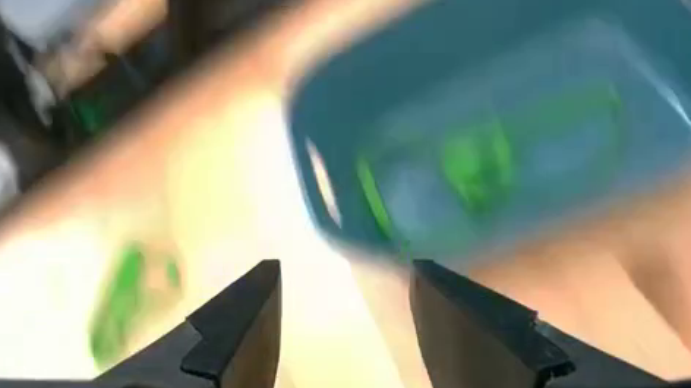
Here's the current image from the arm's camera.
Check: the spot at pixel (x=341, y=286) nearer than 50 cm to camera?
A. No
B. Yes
B
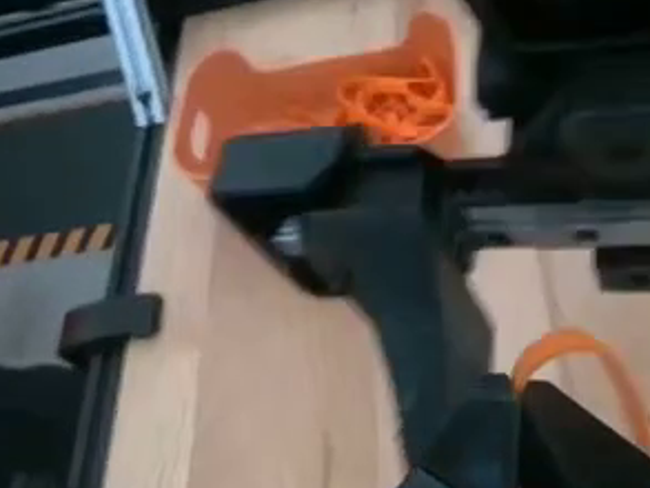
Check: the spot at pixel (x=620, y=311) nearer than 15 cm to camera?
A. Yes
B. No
B
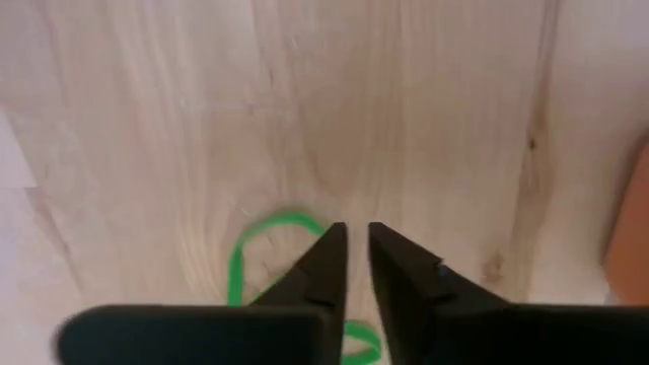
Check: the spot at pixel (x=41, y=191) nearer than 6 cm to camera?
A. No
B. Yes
A
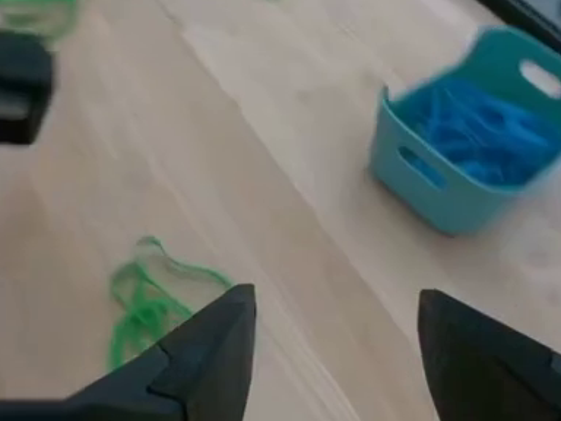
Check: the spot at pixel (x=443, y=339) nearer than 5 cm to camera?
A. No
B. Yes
A
